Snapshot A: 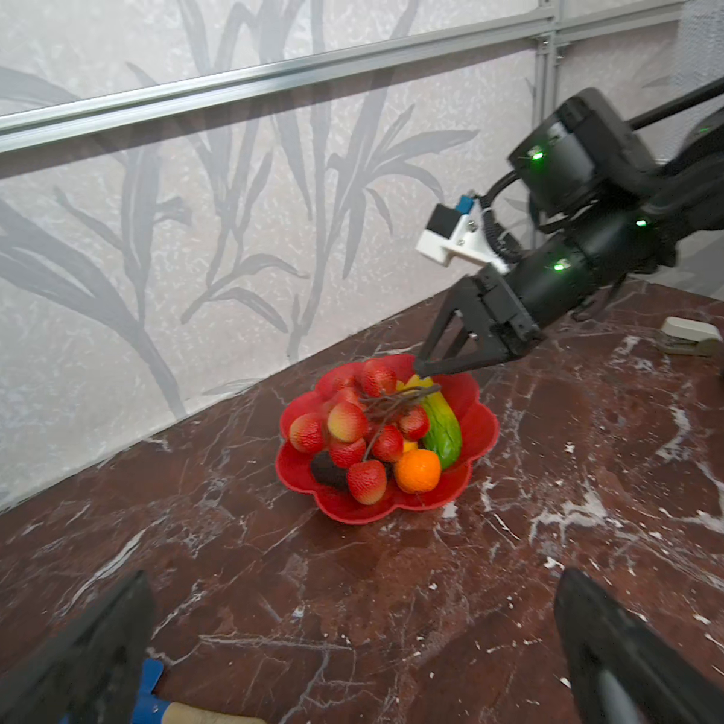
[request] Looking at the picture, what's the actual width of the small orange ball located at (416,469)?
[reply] Around 4.9 centimetres.
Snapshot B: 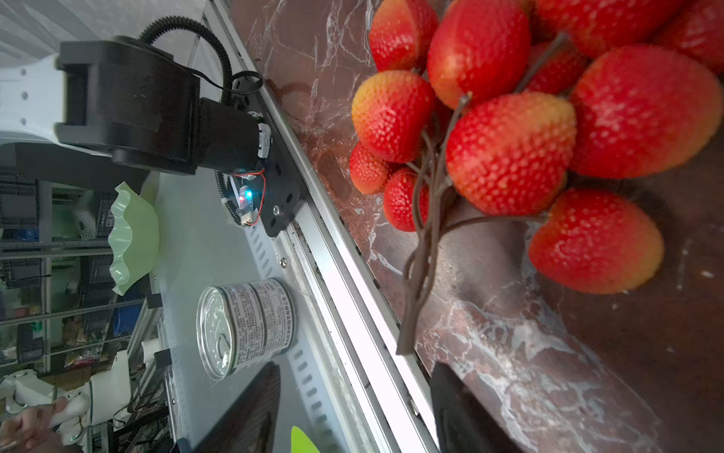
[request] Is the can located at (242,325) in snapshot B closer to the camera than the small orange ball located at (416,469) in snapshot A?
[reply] Yes.
